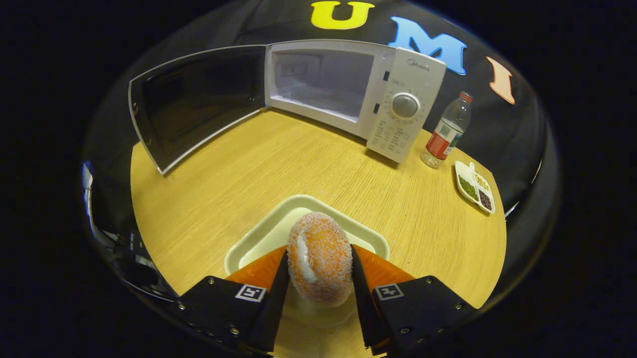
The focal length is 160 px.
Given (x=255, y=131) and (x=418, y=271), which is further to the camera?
(x=255, y=131)

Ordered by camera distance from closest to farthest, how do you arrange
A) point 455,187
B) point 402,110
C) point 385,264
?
1. point 385,264
2. point 402,110
3. point 455,187

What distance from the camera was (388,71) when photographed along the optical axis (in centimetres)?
18.6

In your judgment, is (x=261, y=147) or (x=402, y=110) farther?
(x=261, y=147)

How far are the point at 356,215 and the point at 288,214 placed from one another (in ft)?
0.299

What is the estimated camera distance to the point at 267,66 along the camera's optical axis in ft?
0.937

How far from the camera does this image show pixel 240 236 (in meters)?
0.167

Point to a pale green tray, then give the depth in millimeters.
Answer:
[259, 238], 169 millimeters

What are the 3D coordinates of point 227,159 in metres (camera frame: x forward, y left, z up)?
(0.253, 0.168, 0.048)

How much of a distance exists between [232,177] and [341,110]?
28.6 cm

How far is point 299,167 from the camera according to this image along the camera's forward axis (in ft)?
0.852

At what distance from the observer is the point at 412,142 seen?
237mm

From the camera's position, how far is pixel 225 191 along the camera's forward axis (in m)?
0.208

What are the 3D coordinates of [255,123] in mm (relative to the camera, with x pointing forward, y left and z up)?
(342, 157, 163)

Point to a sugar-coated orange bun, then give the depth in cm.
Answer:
(318,258), 10.4 cm

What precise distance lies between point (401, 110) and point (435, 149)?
0.162 m

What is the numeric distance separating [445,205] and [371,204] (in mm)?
165

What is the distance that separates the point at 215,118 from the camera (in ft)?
0.879

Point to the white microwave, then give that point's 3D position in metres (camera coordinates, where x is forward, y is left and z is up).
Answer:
(398,99), at (0.192, -0.121, 0.144)

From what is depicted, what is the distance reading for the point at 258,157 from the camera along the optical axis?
0.263 metres

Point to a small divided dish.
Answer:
[475, 186]

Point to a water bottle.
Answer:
[445,132]
